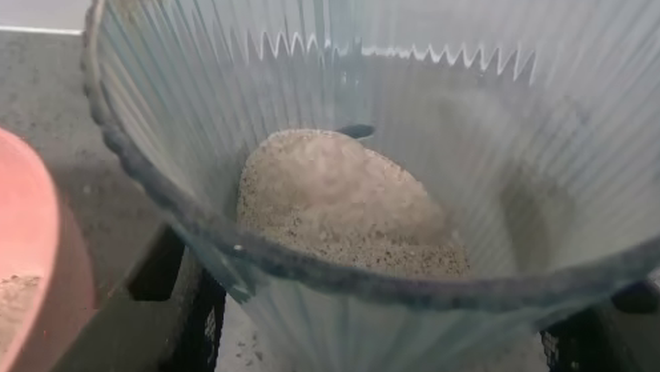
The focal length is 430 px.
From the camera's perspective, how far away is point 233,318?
0.183m

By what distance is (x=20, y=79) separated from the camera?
0.285 m

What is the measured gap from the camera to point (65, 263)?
126 millimetres

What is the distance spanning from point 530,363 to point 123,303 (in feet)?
0.507

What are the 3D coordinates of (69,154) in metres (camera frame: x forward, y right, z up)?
(0.243, -0.145, 0.018)

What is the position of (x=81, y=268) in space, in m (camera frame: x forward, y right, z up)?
(0.140, -0.080, -0.027)

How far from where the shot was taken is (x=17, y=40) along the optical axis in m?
0.310

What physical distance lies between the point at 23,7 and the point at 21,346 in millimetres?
286

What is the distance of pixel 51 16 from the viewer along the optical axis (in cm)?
30.2

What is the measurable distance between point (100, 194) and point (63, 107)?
7.9 centimetres

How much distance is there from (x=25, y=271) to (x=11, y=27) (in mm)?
226

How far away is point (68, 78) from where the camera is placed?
0.282 metres

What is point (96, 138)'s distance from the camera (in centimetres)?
24.9

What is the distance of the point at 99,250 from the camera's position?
20.6 cm
